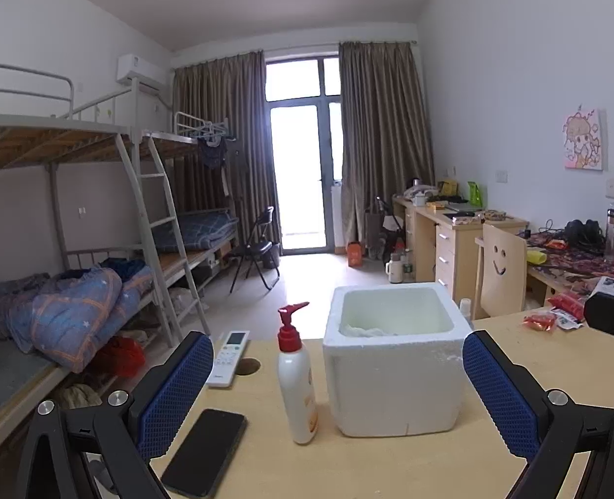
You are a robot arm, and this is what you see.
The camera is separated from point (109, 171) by 2.53 metres.
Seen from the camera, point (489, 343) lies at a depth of 0.09 metres.
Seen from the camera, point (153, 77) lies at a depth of 2.88 metres.
